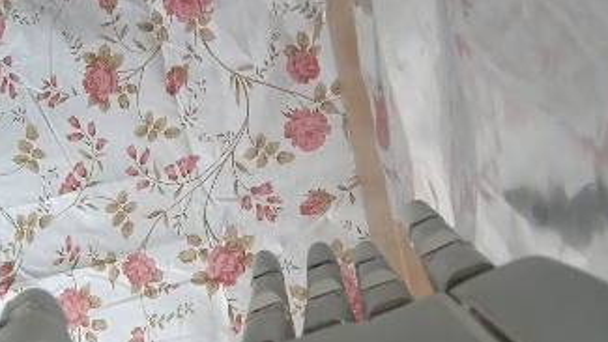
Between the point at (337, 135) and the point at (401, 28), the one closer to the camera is the point at (401, 28).
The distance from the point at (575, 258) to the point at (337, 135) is four hundred sixty-seven millimetres.
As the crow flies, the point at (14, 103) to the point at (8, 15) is one hundred thirty-two millimetres.
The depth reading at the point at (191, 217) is five hundred eighty-six millimetres.
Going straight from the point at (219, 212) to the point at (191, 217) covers forty-two millimetres.
